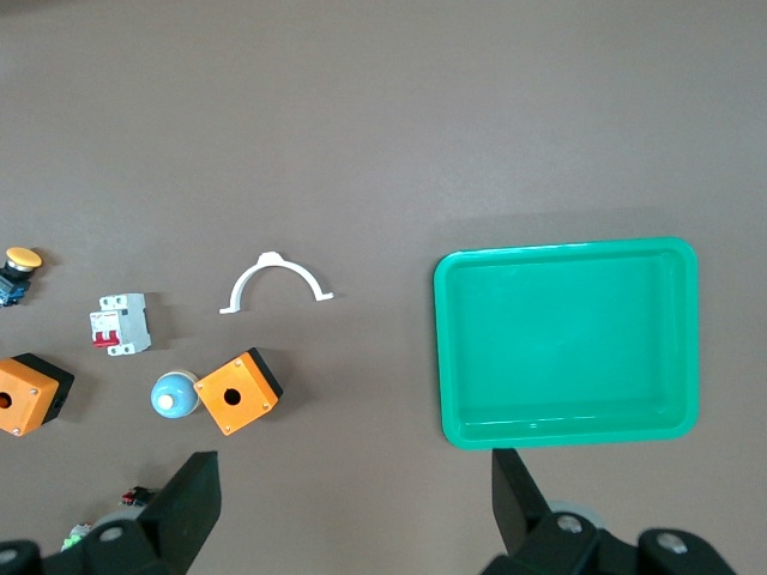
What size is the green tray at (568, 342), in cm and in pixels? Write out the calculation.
True size ≈ 32.6 cm
Opposite edges: (439, 351), (696, 336)
Apparent size = sqrt((696 - 439)^2 + (351 - 336)^2) = 257 px
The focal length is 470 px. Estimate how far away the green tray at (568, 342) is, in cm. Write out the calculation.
Distance = focal length * true size / apparent size = 470 * 32.6 / 257 = 59.6 cm
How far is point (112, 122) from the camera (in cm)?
60.9
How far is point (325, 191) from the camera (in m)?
0.609
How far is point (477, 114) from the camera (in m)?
0.593
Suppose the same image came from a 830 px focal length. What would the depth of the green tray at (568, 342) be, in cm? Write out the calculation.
Distance = focal length * true size / apparent size = 830 * 32.6 / 257 = 105.3 cm
